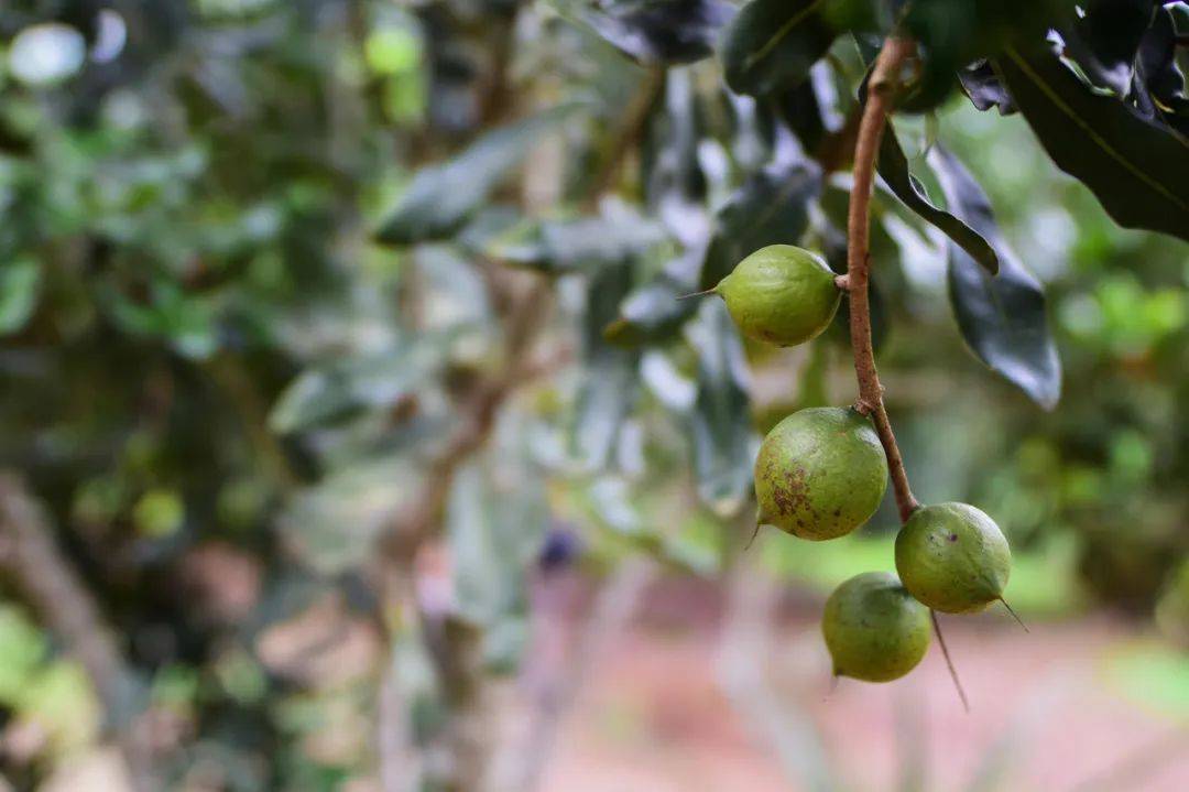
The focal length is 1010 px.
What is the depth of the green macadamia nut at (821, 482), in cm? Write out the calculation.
Edge pixels: (753, 474), (889, 474)
Physical span ≈ 4.2 cm
Span in the image = 889 − 753 = 136 px
Depth = focal length × physical span / span in the image = 1010 × 4.2 / 136 = 31.2 cm
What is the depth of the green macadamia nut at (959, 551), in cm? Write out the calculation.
Edge pixels: (894, 556), (1010, 556)
Physical span ≈ 3.7 cm
Span in the image = 1010 − 894 = 116 px
Depth = focal length × physical span / span in the image = 1010 × 3.7 / 116 = 32.2 cm
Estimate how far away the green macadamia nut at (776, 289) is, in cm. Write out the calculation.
Edge pixels: (740, 331), (826, 261)
Physical span ≈ 3.4 cm
Span in the image = √((826 − 740)² + (331 − 261)²) = 111 px
Depth = focal length × physical span / span in the image = 1010 × 3.4 / 111 = 30.9 cm
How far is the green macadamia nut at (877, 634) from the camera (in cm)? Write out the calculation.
Edge pixels: (821, 627), (932, 628)
Physical span ≈ 4.0 cm
Span in the image = √((932 − 821)² + (628 − 627)²) = 111 px
Depth = focal length × physical span / span in the image = 1010 × 4.0 / 111 = 36.4 cm
